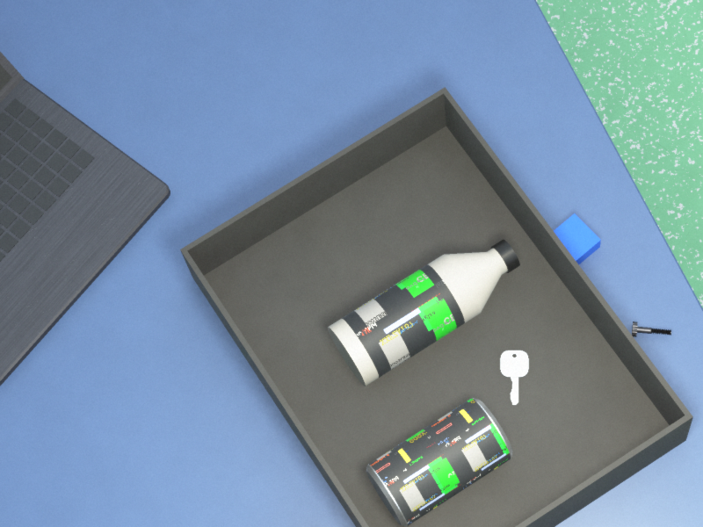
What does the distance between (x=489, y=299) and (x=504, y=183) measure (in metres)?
0.113

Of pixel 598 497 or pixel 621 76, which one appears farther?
pixel 621 76

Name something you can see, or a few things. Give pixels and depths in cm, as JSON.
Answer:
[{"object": "key", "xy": [514, 370], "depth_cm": 176.0}, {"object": "bottle", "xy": [419, 310], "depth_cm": 172.5}]

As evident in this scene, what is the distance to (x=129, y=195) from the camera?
1854mm

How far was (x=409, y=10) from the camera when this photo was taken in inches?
75.53

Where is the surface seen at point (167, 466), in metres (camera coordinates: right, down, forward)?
(-0.174, 0.192, 1.760)

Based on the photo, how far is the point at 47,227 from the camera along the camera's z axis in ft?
6.066

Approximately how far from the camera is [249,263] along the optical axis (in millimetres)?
1826

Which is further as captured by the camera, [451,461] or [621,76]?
[621,76]

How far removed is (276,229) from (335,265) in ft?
0.230

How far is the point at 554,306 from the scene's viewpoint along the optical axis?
1.783 metres

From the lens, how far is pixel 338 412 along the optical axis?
1.762 meters

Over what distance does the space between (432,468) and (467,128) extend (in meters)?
0.338

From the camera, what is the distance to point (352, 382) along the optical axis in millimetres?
1772

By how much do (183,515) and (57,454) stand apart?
0.451 ft

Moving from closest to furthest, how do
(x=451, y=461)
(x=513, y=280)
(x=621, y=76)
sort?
(x=451, y=461)
(x=513, y=280)
(x=621, y=76)

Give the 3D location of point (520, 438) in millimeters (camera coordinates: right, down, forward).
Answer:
(158, 164, 1738)

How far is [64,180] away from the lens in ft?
6.123
